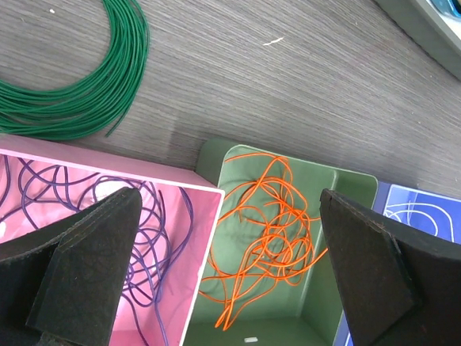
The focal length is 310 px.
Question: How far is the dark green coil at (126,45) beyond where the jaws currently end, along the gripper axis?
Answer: approximately 0.141m

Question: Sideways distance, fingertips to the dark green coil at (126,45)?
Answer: left 0.082m

